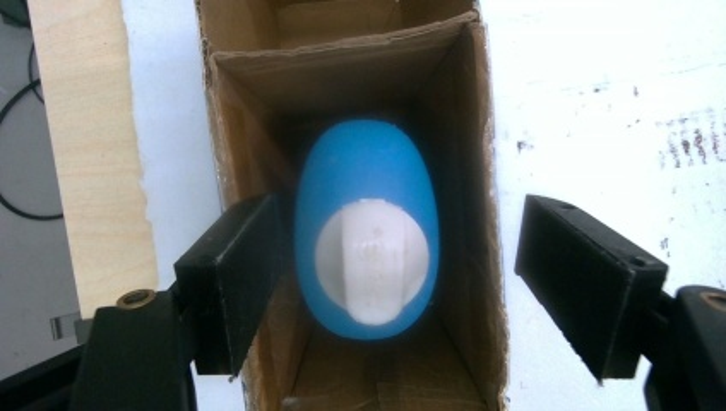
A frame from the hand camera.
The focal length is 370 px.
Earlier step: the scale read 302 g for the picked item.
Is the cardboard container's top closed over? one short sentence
No, it's open at the top.
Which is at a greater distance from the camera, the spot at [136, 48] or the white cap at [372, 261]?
the spot at [136, 48]
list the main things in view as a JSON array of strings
["blue bottle with white cap", "cardboard box", "black gripper fingers", "white work surface", "wooden board edge", "black cable"]
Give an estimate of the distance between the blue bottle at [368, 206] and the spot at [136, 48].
around 29.8 centimeters
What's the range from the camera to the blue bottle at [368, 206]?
around 10.4 centimeters
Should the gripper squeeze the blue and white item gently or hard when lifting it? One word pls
Gently
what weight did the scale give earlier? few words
302 g
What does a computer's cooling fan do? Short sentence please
It moves air over hot parts to keep them from overheating.
